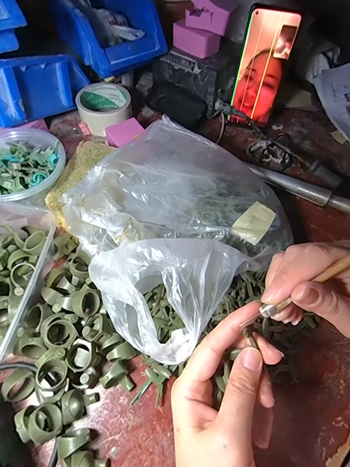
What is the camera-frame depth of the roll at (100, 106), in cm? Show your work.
Edge pixels: (77, 108), (132, 108)
Actual span across the view ≈ 9.3 cm
Span in pixels = 132 - 77 = 55 px
Focal length ≈ 250 px
Depth = focal length × actual span / span in pixels = 250 × 9.3 / 55 = 42.3 cm
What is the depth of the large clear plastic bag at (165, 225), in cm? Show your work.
Edge pixels: (257, 175), (116, 330)
Actual span across the view ≈ 23.2 cm
Span in pixels = √((257 - 116)² + (330 - 175)²) = 210 px
Depth = focal length × actual span / span in pixels = 250 × 23.2 / 210 = 27.6 cm
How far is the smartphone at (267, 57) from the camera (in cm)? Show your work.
Edge pixels: (278, 8), (250, 119)
Actual span across the view ≈ 17.9 cm
Span in pixels = √((278 - 250)² + (119 - 8)²) = 114 px
Depth = focal length × actual span / span in pixels = 250 × 17.9 / 114 = 39.3 cm
